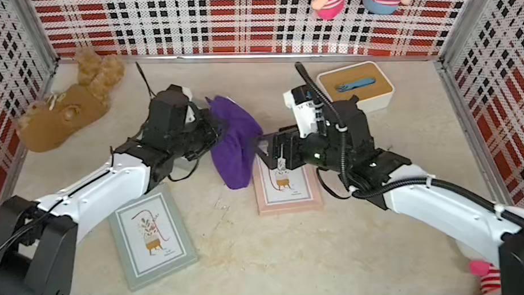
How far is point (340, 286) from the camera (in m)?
0.834
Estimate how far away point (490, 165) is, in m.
1.063
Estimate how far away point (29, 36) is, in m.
1.151
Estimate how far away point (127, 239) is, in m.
0.882
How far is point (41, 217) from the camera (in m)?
0.480
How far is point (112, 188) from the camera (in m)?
0.558
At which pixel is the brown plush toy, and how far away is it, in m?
(49, 122), 0.981 m
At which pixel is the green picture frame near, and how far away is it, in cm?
(152, 246), 87.4 cm
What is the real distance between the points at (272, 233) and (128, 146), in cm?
40.7
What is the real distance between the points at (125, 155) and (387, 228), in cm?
60.1
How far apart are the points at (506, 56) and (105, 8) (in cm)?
103.8
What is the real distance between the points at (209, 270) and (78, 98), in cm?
53.4
